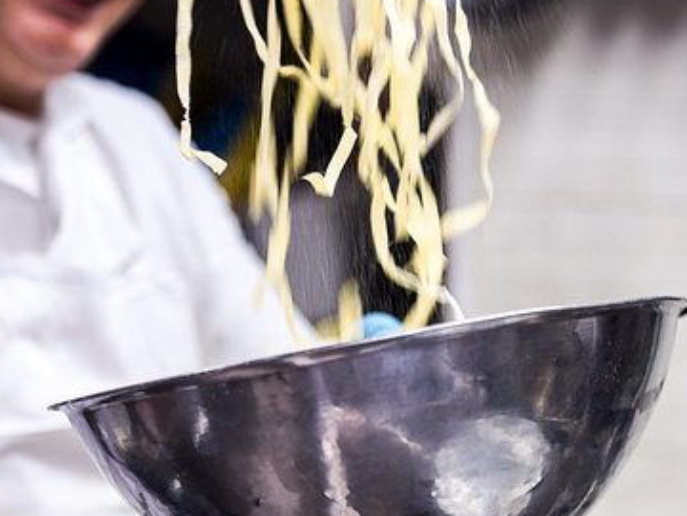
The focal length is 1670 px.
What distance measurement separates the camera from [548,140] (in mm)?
2100

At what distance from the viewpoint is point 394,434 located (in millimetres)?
740

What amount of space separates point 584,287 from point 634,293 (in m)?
0.06

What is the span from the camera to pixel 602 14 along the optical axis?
209 centimetres

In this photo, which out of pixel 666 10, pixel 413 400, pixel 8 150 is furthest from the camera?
pixel 666 10

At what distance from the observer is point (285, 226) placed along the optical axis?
975mm

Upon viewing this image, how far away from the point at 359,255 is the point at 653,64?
3.15 ft

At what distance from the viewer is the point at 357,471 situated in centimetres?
75

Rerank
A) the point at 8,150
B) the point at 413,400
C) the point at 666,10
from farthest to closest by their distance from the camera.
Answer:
1. the point at 666,10
2. the point at 8,150
3. the point at 413,400

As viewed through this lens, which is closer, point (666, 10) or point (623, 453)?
point (623, 453)

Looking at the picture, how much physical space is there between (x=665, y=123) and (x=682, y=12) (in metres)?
0.14

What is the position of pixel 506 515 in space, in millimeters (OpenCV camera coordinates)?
(76, 119, 778)

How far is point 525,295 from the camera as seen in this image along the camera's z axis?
6.88 feet

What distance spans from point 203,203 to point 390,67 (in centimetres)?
69

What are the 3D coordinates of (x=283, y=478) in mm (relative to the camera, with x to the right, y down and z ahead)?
(-27, 100, 757)

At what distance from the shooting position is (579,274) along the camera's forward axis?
2.10 m

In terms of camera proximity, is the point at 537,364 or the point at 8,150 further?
the point at 8,150

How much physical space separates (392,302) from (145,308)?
0.32 m

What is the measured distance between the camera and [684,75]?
82.4 inches

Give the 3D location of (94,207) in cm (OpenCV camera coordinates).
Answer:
(-22, -4, 147)

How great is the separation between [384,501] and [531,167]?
4.53 ft

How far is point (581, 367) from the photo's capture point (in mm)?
775

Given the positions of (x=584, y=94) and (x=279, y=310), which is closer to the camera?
(x=279, y=310)
